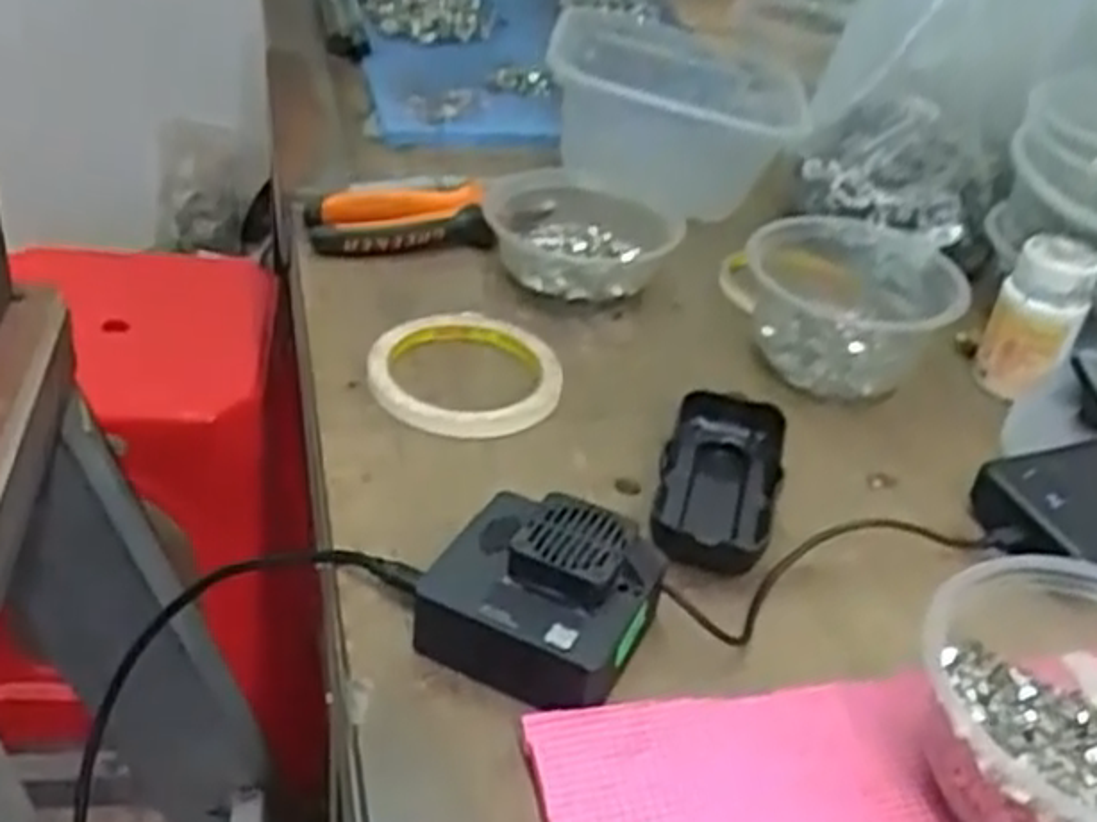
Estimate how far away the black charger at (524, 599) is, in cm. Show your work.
Endpoints: (445, 548), (640, 641)
Real size ≈ 8.3 cm
Size in the image = √((640 - 445)² + (641 - 548)²) = 216 px
Focal length ≈ 1160 px
Distance from the camera = focal length × real size / size in the image = 1160 × 8.3 / 216 = 44.6 cm
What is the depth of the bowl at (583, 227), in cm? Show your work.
Endpoints: (485, 188), (657, 268)
Real size ≈ 11.2 cm
Size in the image = √((657 - 485)² + (268 - 188)²) = 190 px
Distance from the camera = focal length × real size / size in the image = 1160 × 11.2 / 190 = 68.4 cm
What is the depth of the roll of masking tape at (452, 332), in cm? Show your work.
Endpoints: (366, 372), (563, 372)
Real size ≈ 10.2 cm
Size in the image = 563 - 366 = 197 px
Distance from the camera = focal length × real size / size in the image = 1160 × 10.2 / 197 = 60.1 cm
